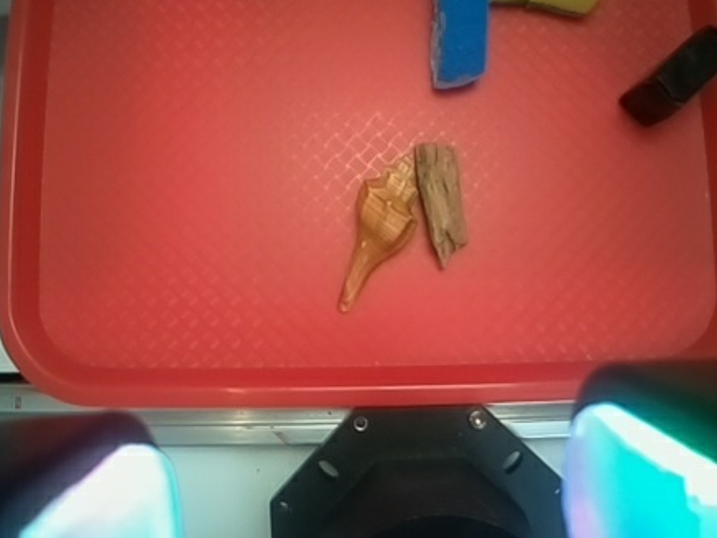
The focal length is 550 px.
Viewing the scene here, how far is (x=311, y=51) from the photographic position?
1.004ft

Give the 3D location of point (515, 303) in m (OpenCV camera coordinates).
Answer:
(0.086, 0.019, 0.296)

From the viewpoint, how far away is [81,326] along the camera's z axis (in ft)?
0.979

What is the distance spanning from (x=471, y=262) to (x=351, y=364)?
0.086m

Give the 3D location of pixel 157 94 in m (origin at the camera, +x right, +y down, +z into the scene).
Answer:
(-0.115, -0.099, 0.306)

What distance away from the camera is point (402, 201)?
275mm

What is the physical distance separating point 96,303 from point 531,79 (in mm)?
275

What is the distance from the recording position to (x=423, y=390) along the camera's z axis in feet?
0.917

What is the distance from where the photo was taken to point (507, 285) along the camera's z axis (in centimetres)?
29.6

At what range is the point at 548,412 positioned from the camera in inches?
11.32

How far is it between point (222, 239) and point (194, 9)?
137mm

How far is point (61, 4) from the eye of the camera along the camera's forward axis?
0.310 metres

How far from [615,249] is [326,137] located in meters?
0.174

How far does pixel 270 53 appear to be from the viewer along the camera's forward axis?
30.6cm

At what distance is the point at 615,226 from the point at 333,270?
0.526 feet

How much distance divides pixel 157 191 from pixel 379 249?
12.9cm

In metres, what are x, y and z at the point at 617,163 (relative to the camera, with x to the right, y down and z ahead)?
(0.147, -0.060, 0.299)

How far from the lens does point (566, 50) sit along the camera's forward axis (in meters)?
0.303
